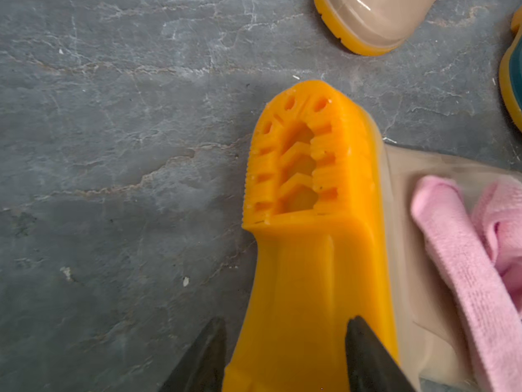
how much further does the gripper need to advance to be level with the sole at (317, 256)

0.9 in more.

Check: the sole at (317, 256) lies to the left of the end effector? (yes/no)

no

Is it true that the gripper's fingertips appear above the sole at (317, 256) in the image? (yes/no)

No.

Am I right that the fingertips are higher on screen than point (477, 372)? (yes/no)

Yes.

